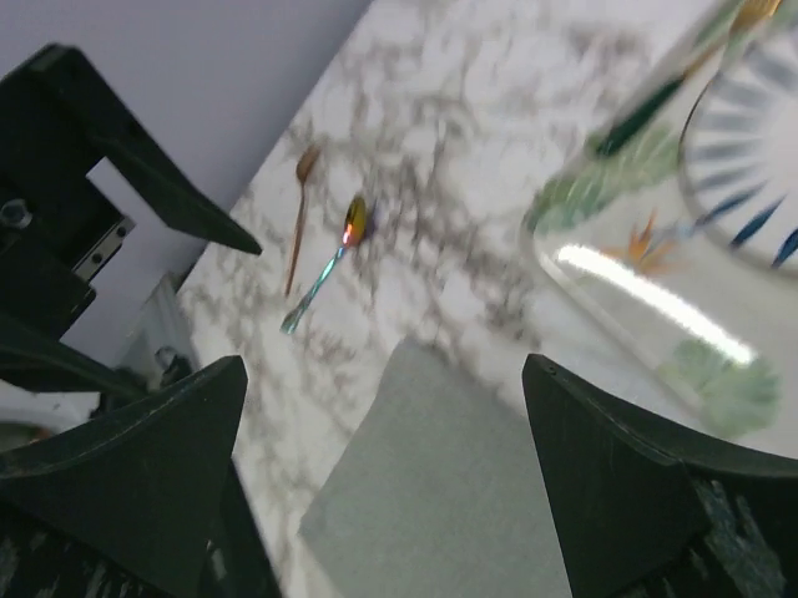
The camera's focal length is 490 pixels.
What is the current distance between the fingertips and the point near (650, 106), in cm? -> 38.1
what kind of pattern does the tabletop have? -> white marble with grey-brown veins
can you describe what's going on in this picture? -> a black gripper is hovering over a table with a couple of small spoons and a flat grey square on it. off to the right there's a tray decorated with plants, with a round plate and another utensil on it. the view is tilted and a bit blurry.
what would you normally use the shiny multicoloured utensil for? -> stirring or scooping food
